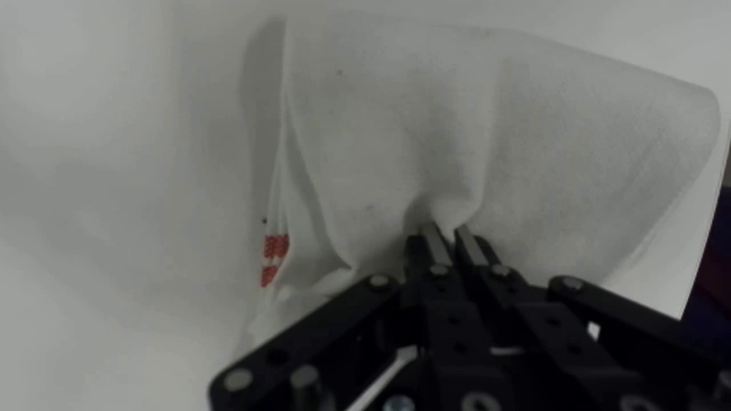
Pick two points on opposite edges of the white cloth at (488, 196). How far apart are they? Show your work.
True size ≈ 14.7 cm
Edges: (274, 172), (661, 217)
Size in the image = √((661 − 274)² + (217 − 172)²) = 390 px
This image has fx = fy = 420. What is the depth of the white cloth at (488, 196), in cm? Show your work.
Depth = focal length × true size / size in the image = 420 × 14.7 / 390 = 15.8 cm
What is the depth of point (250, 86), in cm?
15.7
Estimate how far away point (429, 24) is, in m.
0.147
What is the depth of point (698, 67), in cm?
15.5
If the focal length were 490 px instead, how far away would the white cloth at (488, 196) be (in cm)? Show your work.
Depth = focal length × true size / size in the image = 490 × 14.7 / 390 = 18.5 cm
